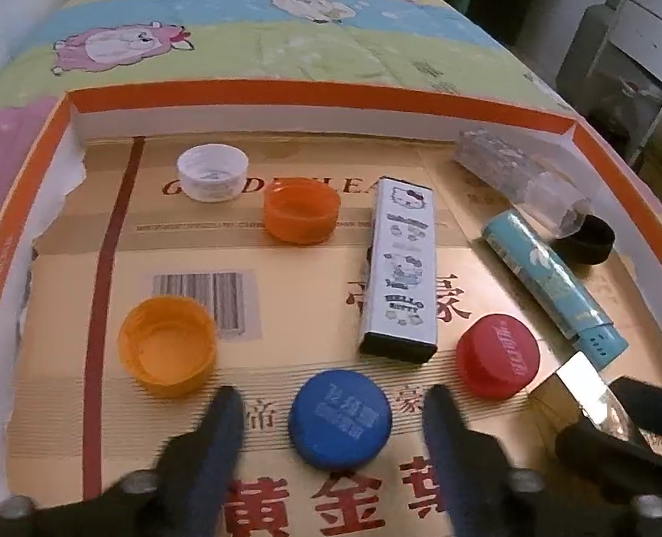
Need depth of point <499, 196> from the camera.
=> About 8.8 in.
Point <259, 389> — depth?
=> About 5.2 in.
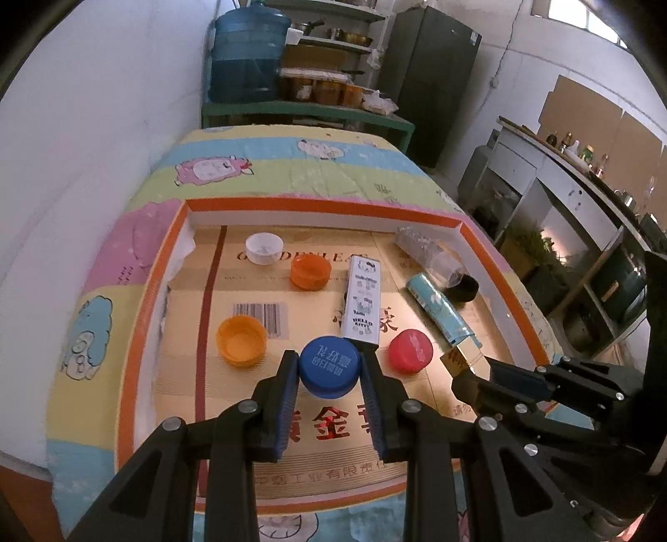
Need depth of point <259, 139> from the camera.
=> About 16.6 in.
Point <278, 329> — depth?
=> About 6.4 in.
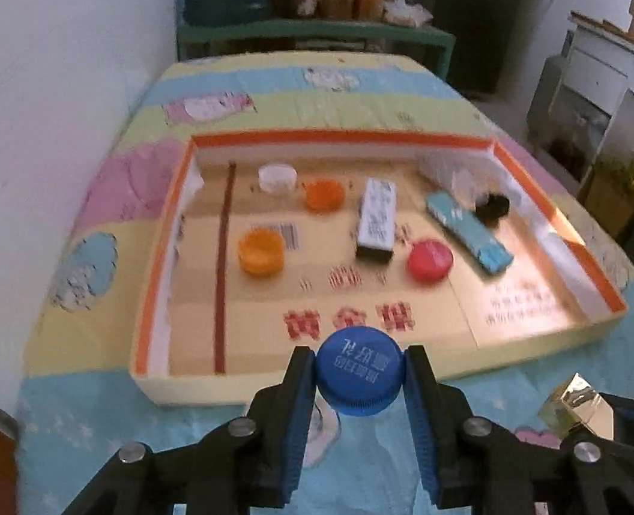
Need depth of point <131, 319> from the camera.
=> About 8.1 in.
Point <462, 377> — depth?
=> About 7.4 in.
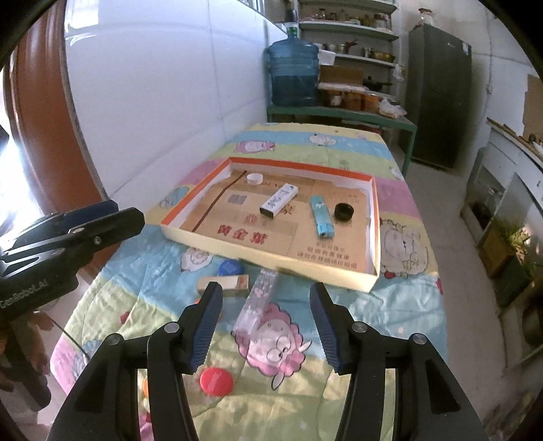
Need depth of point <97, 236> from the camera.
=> About 3.6 in.
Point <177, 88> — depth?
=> About 14.1 in.
